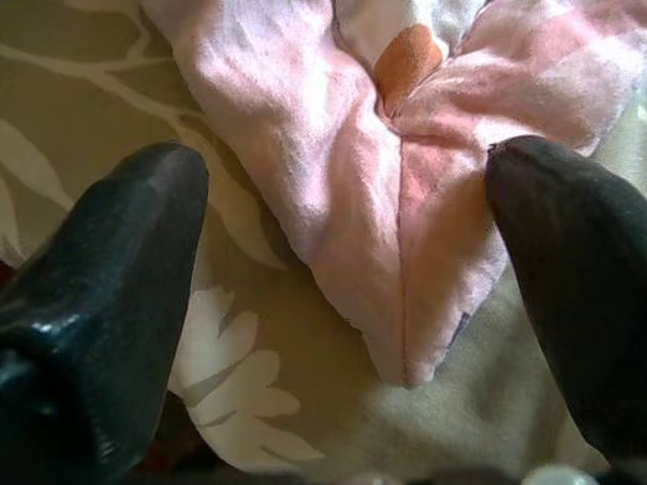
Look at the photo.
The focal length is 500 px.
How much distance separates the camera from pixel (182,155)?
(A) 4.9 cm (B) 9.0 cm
B
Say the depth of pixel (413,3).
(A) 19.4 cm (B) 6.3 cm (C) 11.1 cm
C
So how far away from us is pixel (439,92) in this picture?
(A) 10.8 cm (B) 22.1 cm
A
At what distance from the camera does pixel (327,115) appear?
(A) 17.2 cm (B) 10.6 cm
B
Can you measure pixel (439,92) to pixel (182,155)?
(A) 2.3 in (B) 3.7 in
A
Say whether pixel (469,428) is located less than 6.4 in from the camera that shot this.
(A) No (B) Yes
B
